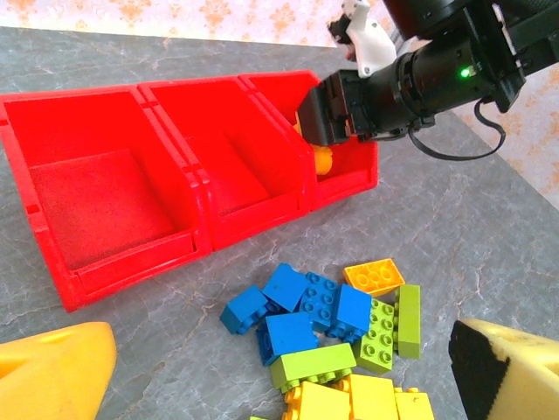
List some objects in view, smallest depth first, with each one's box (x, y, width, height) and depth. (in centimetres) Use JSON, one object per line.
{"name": "yellow toy brick", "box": [282, 382, 68, 38], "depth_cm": 25.2}
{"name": "yellow toy brick", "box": [333, 374, 66, 46], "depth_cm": 26.8}
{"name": "green toy brick", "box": [270, 343, 86, 51], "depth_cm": 27.2}
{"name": "blue toy brick", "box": [256, 312, 63, 54], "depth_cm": 27.7}
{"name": "blue toy brick", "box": [220, 285, 51, 50], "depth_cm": 28.2}
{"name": "green toy brick", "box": [352, 299, 43, 75], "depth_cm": 30.4}
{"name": "blue toy brick", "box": [262, 263, 46, 49], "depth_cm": 30.7}
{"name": "blue toy brick", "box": [326, 284, 46, 60], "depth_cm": 31.1}
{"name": "blue toy brick", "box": [299, 272, 39, 60], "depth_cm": 32.1}
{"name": "green toy brick", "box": [393, 284, 28, 75], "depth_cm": 32.6}
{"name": "red plastic bin", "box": [0, 86, 210, 225], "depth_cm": 33.4}
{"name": "yellow toy brick", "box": [343, 258, 62, 39], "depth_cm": 36.1}
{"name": "red plastic bin", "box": [139, 77, 171, 172], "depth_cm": 41.3}
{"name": "red plastic bin", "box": [239, 71, 139, 139], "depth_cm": 44.6}

